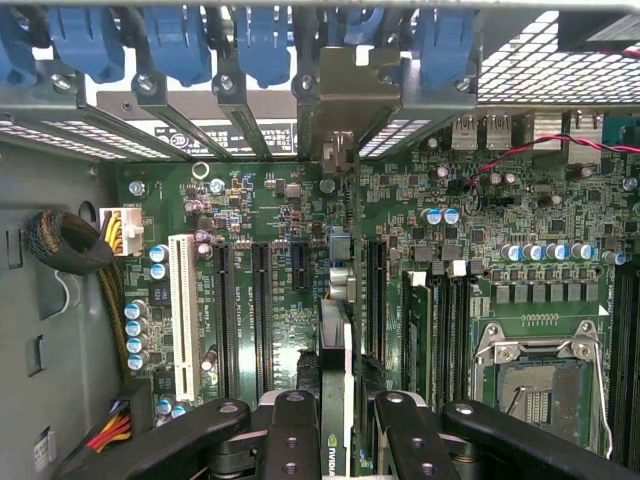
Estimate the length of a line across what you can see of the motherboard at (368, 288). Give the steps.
Physical size ≈ 27.4 cm
Opposite edges: (126, 275), (613, 303)
Apparent size = sqrt((613 - 126)^2 + (303 - 275)^2) = 488 px
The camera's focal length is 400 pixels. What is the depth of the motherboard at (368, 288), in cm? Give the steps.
Depth = focal length * physical size / apparent size = 400 * 27.4 / 488 = 22.5 cm
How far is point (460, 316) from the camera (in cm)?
21.9
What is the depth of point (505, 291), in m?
0.220
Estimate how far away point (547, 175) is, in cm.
21.7
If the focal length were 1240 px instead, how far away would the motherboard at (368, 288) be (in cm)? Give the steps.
Depth = focal length * physical size / apparent size = 1240 * 27.4 / 488 = 69.6 cm
